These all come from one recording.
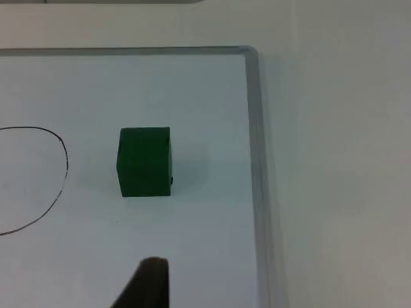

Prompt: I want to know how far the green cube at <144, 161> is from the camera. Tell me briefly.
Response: I'd estimate 17.2 inches.

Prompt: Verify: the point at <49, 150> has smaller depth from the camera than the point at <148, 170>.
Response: No.

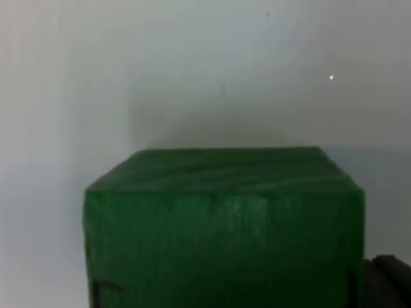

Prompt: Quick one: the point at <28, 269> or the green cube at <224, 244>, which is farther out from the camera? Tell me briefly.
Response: The point at <28, 269>, I'd say.

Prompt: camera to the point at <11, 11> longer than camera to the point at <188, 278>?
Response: Yes.

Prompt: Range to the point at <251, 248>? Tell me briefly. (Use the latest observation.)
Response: Close to 3.3 inches.

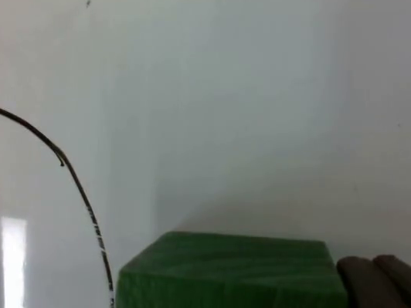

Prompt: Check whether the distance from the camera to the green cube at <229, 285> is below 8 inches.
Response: Yes.

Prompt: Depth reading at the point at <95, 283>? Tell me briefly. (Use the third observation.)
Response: Maybe 6.4 inches.

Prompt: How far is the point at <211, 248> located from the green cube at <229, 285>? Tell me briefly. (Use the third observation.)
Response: I'd say 1.3 inches.

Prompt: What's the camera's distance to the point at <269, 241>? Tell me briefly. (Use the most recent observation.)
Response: I'd say 5.8 inches.

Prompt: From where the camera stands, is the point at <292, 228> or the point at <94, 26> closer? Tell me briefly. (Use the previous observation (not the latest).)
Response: The point at <292, 228> is nearer the lens.

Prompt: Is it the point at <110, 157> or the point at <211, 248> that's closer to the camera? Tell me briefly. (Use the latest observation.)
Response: The point at <211, 248> is in front.

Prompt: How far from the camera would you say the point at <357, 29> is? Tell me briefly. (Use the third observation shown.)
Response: Depth: 5.8 inches.

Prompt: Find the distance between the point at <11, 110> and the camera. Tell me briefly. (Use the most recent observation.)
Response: Its depth is about 6.6 inches.

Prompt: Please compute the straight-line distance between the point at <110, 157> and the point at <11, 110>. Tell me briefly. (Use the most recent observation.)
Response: Around 1.6 inches.

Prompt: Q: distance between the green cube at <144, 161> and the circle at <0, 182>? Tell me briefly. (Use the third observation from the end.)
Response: I'd say 6.6 inches.

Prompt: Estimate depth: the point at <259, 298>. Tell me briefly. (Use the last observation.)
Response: About 4.1 inches.

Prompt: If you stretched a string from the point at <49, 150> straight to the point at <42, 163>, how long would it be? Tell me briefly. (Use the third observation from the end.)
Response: That's roughly 0.7 inches.

